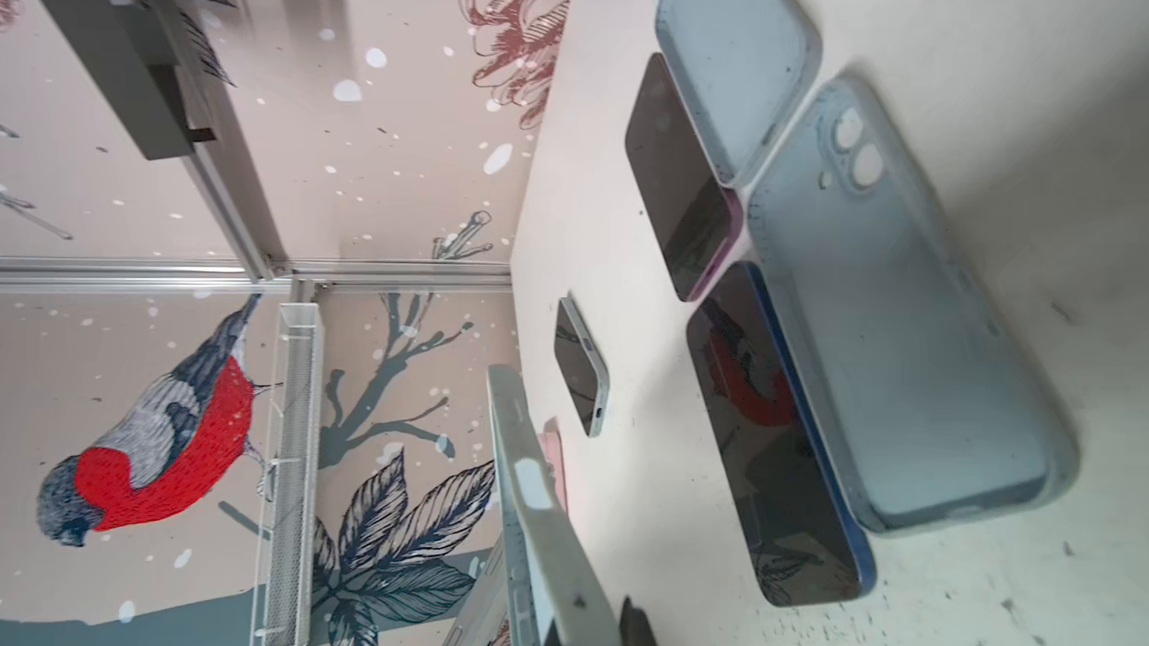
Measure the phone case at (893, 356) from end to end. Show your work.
Actual span: about 15.5 cm
Edges: (777, 151), (983, 513)
Span in pixels = sqrt((983 - 777)^2 + (513 - 151)^2) = 417 px
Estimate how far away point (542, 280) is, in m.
0.692
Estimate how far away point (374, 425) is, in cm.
83.2
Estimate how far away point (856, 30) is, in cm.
19.1
